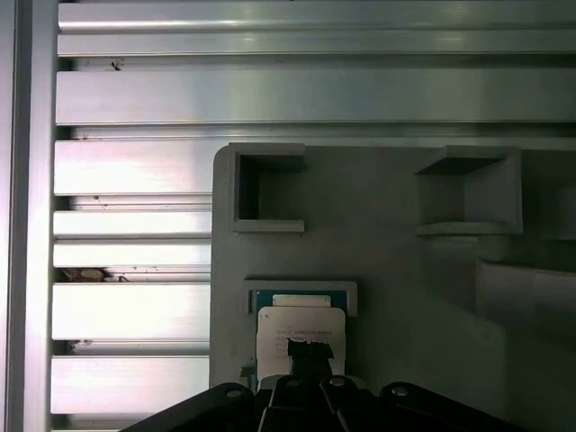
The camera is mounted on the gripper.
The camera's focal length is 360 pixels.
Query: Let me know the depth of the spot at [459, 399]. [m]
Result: About 0.186 m
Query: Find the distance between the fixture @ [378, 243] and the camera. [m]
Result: About 0.189 m
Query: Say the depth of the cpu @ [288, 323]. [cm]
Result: About 17.3 cm
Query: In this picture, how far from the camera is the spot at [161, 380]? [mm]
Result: About 193 mm
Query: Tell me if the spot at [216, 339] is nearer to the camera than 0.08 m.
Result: No
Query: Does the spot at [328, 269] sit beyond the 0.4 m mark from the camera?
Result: No
